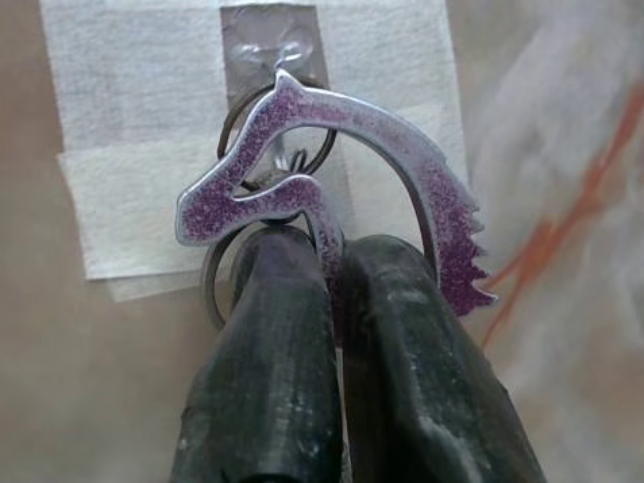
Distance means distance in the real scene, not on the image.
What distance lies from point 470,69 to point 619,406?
128 millimetres

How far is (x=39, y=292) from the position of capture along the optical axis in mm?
108

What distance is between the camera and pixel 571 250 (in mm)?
162

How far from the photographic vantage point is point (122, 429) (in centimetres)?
12.2

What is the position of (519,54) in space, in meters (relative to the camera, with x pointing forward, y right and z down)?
(0.139, 0.049, -0.047)

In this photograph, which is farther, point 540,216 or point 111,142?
point 540,216

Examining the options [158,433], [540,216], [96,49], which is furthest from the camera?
[540,216]

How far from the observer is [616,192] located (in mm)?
163

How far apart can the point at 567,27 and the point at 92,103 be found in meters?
0.119

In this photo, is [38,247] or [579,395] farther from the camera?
[579,395]

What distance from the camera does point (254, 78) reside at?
0.114 metres

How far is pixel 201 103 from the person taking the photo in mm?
111

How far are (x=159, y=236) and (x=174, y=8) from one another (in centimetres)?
4.7

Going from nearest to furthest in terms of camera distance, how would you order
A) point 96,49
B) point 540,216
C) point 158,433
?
1. point 96,49
2. point 158,433
3. point 540,216

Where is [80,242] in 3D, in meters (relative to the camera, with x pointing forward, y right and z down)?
(0.109, -0.050, 0.000)

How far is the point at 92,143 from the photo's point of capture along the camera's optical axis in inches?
4.14

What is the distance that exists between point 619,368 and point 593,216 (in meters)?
0.056

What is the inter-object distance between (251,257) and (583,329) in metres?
0.120

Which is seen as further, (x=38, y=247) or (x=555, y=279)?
(x=555, y=279)

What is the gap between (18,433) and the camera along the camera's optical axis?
113 millimetres

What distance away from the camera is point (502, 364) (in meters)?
0.163

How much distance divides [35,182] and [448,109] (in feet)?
0.312

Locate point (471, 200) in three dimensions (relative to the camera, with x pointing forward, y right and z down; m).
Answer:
(0.110, 0.029, -0.008)
